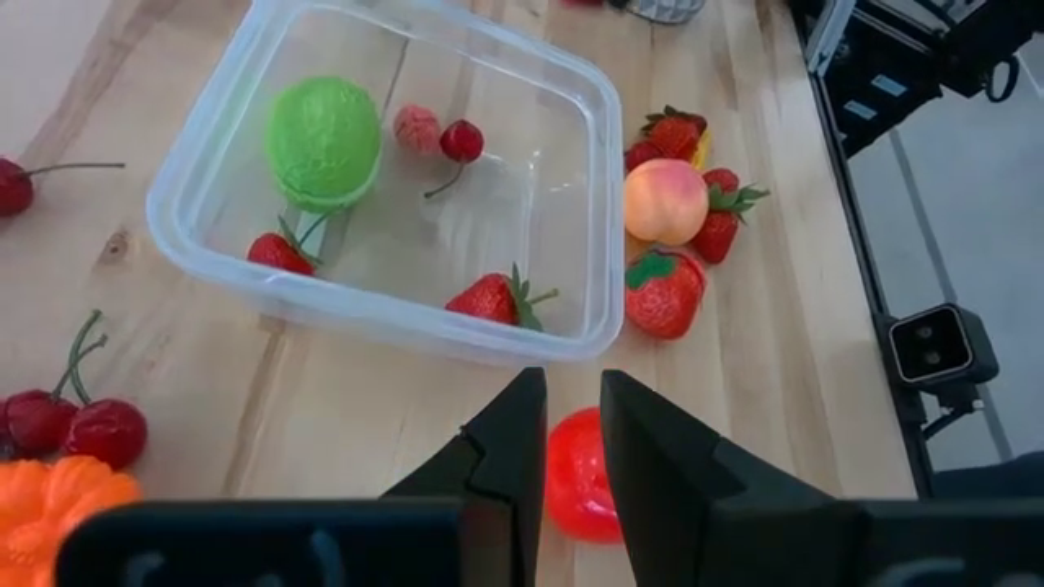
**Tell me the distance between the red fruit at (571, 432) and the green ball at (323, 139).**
roughly 16.0 centimetres

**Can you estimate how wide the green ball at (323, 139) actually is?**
roughly 5.0 centimetres

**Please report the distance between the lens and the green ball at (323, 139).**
roughly 22.0 centimetres

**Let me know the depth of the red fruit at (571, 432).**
roughly 21.7 centimetres

